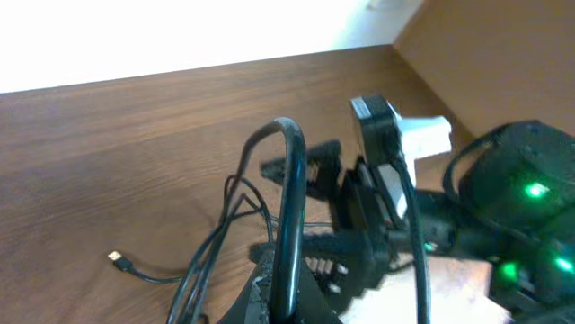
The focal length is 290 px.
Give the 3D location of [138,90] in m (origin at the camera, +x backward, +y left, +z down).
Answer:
(-0.540, 0.278, -0.134)

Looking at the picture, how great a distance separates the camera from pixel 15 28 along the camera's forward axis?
0.40m

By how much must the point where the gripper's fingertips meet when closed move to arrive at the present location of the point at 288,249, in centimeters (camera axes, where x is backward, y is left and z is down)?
(2.3, -0.1, -1.2)

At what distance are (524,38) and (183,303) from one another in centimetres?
91.5

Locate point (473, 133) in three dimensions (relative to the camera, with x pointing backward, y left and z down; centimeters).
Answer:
(-85.2, -54.4, -8.5)

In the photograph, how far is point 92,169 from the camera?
17.25 inches

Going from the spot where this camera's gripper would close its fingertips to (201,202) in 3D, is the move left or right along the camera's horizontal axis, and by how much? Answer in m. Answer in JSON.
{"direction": "left", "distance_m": 0.138}

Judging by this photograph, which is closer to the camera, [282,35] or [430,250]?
[430,250]

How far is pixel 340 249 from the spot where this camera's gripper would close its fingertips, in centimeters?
10.0

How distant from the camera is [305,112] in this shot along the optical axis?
0.66 meters

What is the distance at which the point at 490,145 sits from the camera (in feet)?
0.71

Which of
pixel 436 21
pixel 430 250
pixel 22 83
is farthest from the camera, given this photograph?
pixel 436 21

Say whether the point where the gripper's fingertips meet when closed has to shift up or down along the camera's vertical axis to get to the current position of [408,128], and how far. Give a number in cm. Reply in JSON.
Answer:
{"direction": "up", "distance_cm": 5.6}

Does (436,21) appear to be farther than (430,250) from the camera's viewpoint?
Yes

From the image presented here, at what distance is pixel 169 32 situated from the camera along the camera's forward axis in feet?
1.71

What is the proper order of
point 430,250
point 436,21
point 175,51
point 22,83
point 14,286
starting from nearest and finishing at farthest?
point 430,250 < point 14,286 < point 22,83 < point 175,51 < point 436,21

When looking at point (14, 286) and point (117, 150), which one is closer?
point (14, 286)

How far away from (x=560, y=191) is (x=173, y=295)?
41.6cm

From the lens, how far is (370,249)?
18.3 cm

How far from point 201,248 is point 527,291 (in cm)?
37.8

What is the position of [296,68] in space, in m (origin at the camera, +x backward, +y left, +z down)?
(-0.732, -0.022, -0.235)

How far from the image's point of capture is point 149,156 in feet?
1.58

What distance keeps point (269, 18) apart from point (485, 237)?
0.57m

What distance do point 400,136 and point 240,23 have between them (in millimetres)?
507

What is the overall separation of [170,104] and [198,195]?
193 mm

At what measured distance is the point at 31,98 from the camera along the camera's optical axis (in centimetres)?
46.4

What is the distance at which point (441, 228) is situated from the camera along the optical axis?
23.1 centimetres
